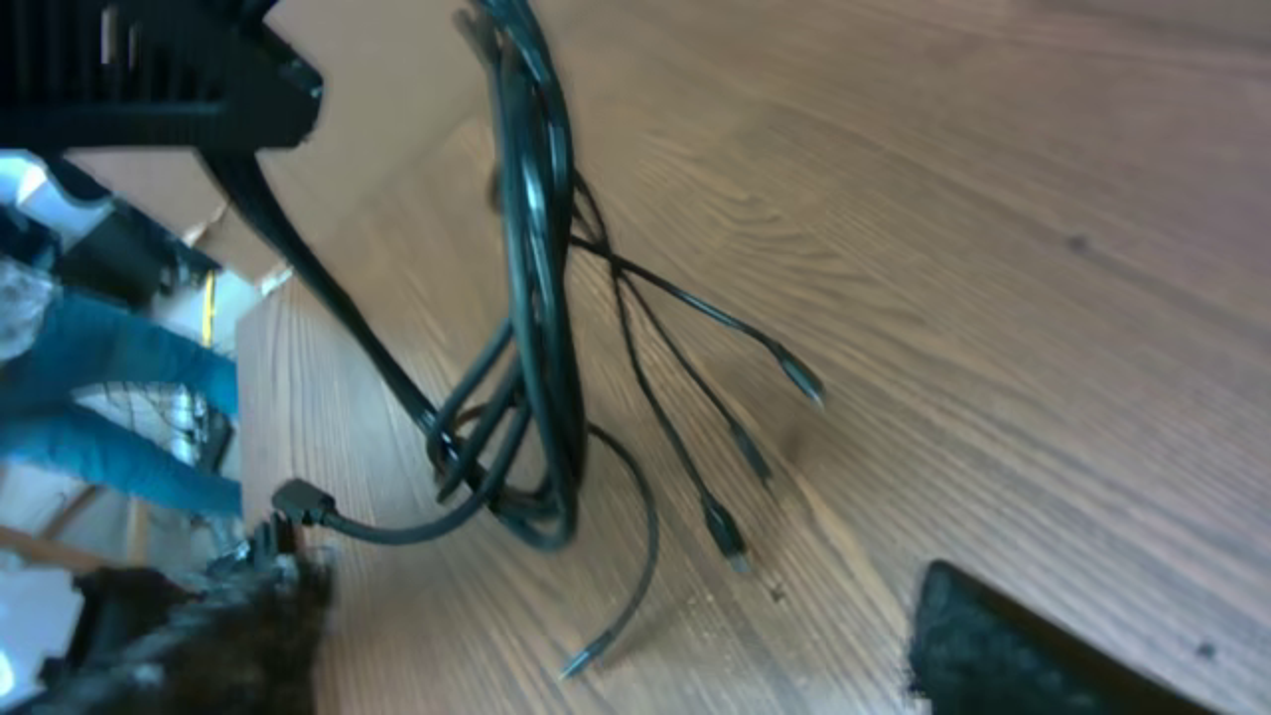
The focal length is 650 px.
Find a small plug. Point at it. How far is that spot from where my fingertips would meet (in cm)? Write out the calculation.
Where the fingertips would meet: at (628, 591), depth: about 9.5 cm
Small plug: at (725, 535), depth: about 37.5 cm
Ahead = object depth - fingertip depth = 37.5 - 9.5 = 28.0 cm
Right of the fingertips: about 5.6 cm
Down from the fingertips: about 7.0 cm
Straight-line distance = sqrt(ahead^2 + right^2 + down^2) = sqrt(28.0^2 + 5.6^2 + 7.0^2) = 29.4 cm
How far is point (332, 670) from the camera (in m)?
0.465
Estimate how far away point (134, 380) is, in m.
1.509
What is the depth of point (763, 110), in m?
0.567
